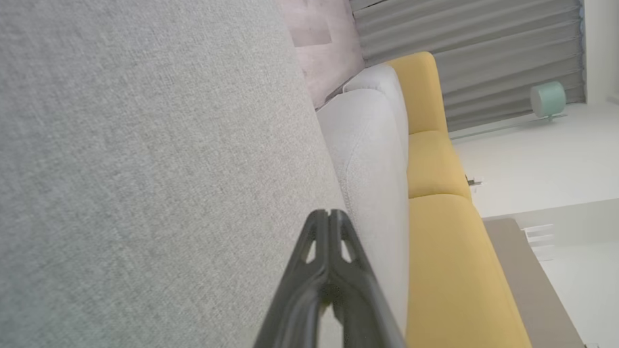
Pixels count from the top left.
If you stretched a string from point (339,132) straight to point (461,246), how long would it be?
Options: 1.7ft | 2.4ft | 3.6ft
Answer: 2.4ft
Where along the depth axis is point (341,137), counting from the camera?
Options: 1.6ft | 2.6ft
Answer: 2.6ft
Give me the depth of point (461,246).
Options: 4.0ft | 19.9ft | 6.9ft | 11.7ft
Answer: 4.0ft
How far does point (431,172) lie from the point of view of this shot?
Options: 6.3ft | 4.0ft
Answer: 6.3ft
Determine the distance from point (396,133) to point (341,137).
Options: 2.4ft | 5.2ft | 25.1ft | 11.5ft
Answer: 2.4ft
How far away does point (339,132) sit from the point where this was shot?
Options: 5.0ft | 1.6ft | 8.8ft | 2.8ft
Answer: 2.8ft
